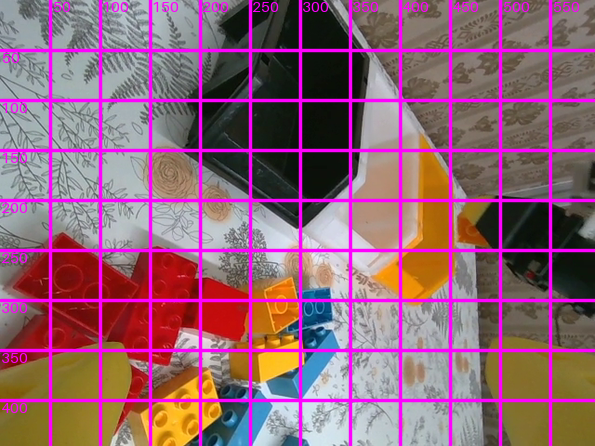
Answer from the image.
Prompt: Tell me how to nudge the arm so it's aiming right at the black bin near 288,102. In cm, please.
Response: Left by 1.5 centimetres / up by 2.2 centimetres

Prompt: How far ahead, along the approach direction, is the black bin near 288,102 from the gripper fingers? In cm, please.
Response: 31.3 centimetres

